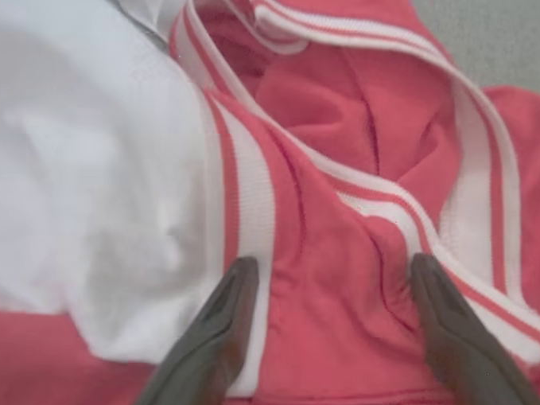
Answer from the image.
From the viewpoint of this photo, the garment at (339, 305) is 3.7 inches away.
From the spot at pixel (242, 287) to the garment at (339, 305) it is 1.0 inches.
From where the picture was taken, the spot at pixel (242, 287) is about 3.5 inches away.
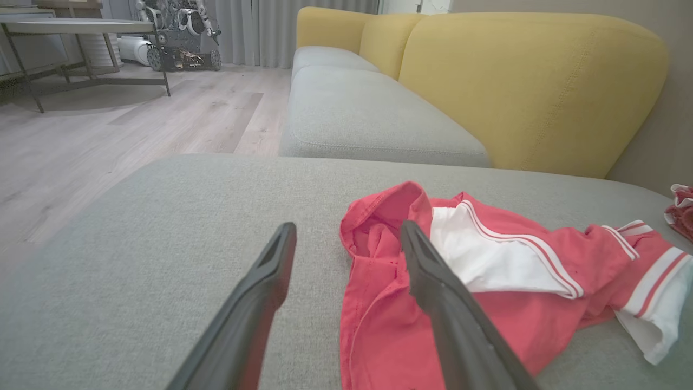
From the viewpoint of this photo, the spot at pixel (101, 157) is 43.2 inches away.
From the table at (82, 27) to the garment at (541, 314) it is 88.7 inches.
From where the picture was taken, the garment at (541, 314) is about 8.0 inches away.
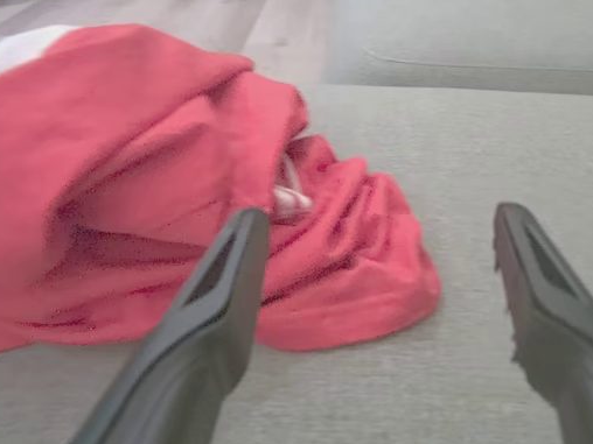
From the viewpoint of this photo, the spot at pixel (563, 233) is 11.5 inches away.
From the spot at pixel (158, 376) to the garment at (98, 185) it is 6.1 inches.
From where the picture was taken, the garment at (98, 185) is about 8.5 inches away.
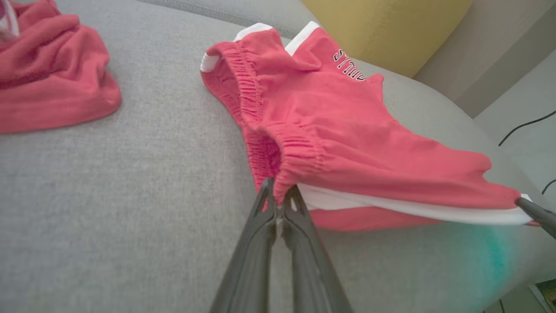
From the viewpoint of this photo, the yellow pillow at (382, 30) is 23.3 inches away.
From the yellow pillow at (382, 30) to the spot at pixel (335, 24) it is 6.9 inches.
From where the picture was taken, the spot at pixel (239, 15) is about 19.8 inches away.
